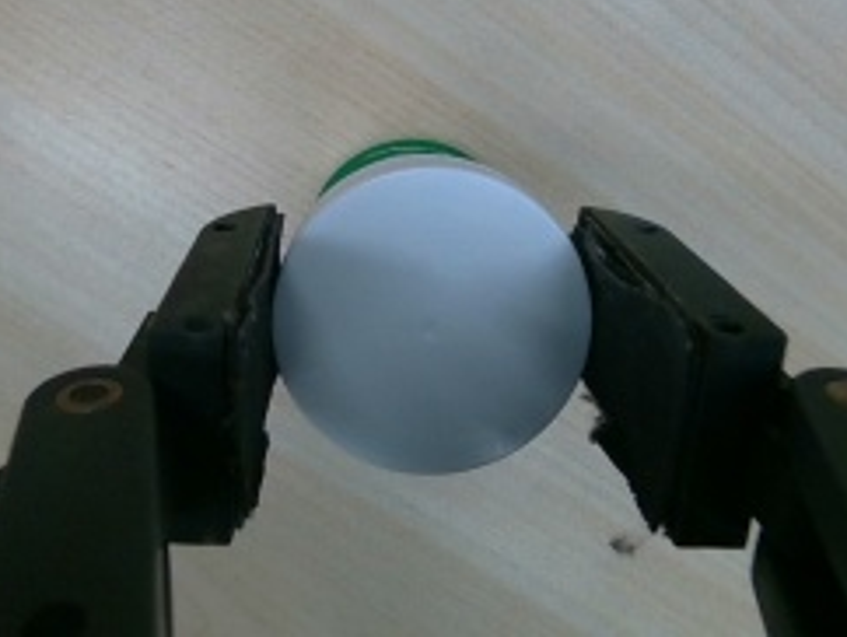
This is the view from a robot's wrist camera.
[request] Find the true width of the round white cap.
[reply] 3.6 cm.
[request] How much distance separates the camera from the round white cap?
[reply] 8.7 cm.
